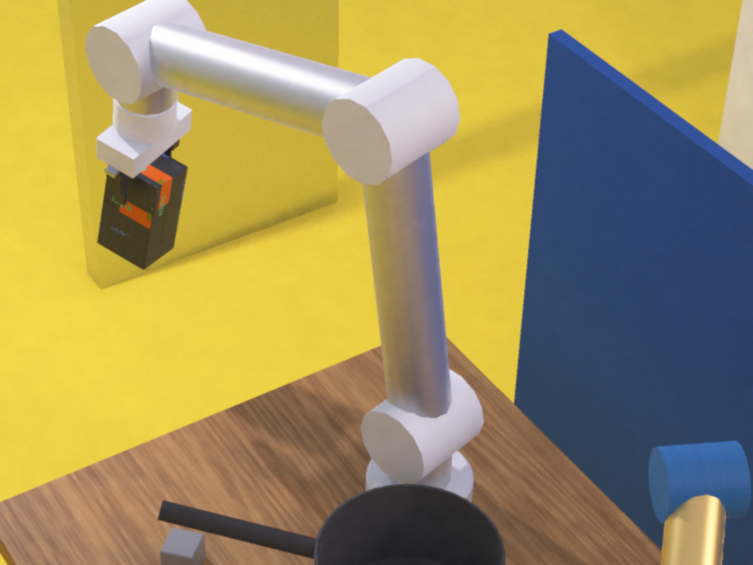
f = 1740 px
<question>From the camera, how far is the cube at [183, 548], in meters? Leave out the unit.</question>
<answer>1.9</answer>
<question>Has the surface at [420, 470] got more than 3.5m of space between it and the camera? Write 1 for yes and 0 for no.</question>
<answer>0</answer>
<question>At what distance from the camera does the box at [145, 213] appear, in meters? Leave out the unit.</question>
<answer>2.1</answer>
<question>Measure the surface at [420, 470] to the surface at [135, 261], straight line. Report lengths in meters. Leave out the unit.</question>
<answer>0.5</answer>
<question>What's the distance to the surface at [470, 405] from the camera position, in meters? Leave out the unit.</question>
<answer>2.0</answer>
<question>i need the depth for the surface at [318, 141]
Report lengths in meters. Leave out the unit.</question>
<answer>3.7</answer>
